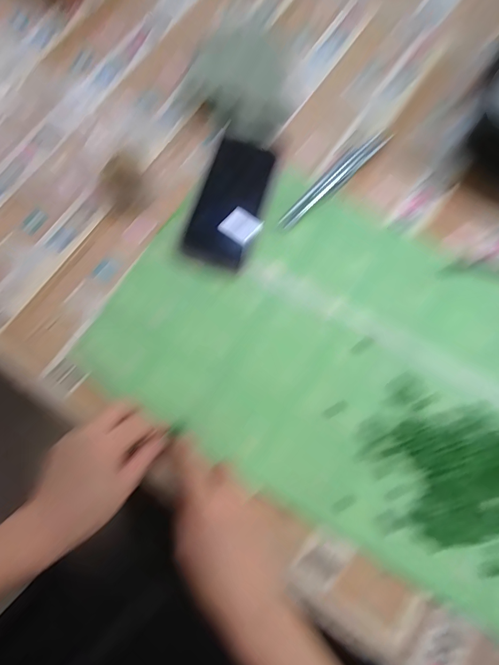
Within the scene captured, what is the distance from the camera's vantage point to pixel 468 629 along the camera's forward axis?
337mm

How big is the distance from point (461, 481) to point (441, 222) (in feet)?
0.86

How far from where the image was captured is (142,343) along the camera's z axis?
391mm

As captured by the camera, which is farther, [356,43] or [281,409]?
[356,43]

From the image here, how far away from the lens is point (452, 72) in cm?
47.7

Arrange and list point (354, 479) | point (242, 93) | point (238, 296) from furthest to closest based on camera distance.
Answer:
point (242, 93) → point (238, 296) → point (354, 479)

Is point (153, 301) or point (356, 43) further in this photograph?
point (356, 43)

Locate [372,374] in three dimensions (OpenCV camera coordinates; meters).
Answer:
(0.119, 0.041, 0.393)

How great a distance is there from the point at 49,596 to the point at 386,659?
1.062ft

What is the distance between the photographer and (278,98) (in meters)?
0.46

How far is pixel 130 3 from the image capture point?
1.653ft

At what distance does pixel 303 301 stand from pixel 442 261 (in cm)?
15.5

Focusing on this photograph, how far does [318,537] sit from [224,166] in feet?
1.23

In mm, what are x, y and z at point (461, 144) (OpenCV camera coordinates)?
(230, -204, 437)

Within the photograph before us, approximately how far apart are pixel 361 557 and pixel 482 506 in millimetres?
118

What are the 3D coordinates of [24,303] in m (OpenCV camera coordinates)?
(-0.226, -0.029, 0.404)

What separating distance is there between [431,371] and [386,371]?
4.3cm

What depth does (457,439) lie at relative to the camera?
375 mm

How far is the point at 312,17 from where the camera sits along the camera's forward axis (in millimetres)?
497

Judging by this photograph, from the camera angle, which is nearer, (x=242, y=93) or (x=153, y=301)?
(x=153, y=301)

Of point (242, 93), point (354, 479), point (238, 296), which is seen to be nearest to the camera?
point (354, 479)

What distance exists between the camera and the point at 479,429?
376mm

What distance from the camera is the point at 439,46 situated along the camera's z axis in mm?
487
